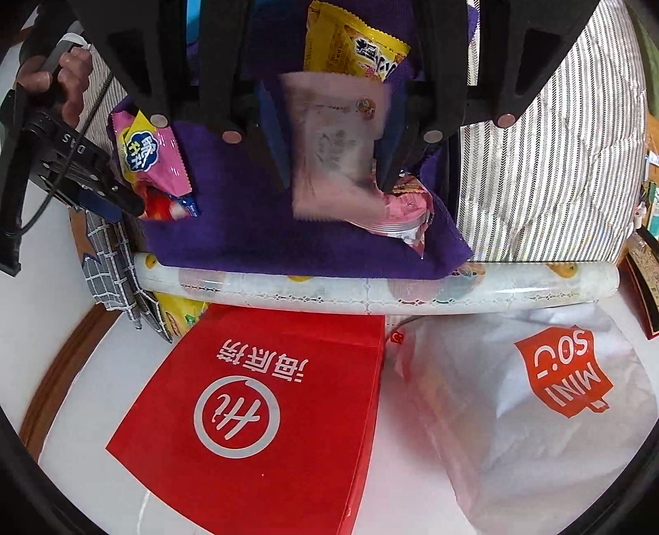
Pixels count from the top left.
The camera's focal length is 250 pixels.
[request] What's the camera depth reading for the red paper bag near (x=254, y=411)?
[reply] 17.8 cm
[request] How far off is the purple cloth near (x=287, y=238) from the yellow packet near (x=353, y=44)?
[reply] 17.4 cm
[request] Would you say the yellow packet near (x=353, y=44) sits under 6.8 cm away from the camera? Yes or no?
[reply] no
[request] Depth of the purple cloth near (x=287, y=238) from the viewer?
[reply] 23.4 cm
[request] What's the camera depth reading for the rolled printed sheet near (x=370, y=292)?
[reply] 20.3 cm
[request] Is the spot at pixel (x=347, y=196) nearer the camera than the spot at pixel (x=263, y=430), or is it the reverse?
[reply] the spot at pixel (x=347, y=196)
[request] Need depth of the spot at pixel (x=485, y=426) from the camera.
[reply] 11.3 cm
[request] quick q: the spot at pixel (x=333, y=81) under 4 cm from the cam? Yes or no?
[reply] no
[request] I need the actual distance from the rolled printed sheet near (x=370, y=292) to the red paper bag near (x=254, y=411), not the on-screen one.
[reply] 14.6 cm
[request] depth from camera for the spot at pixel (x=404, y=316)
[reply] 27.1 cm
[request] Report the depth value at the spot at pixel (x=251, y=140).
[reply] 7.8 cm
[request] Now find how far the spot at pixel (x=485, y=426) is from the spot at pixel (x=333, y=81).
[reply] 21.8 cm
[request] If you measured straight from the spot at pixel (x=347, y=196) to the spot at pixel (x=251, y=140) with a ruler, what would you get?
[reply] 6.7 cm
